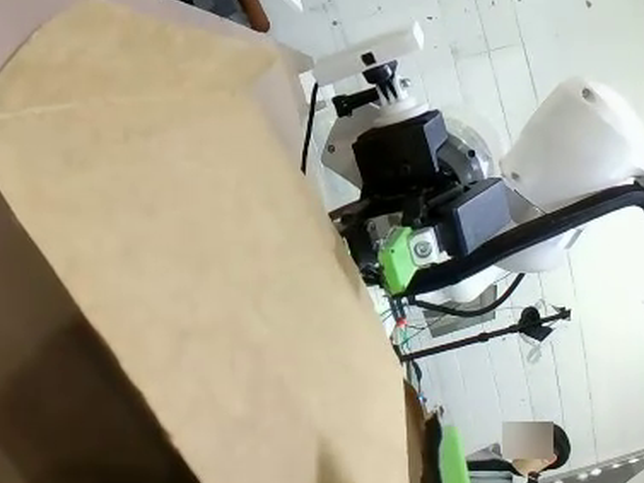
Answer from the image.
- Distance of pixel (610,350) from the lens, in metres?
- 3.433 metres
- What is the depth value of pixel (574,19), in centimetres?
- 291.6 centimetres
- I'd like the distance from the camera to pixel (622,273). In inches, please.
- 128.9 inches
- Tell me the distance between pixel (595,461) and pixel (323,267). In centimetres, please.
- 414.7 centimetres
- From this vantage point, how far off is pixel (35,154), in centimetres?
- 9.9 centimetres
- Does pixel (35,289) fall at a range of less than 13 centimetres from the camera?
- No
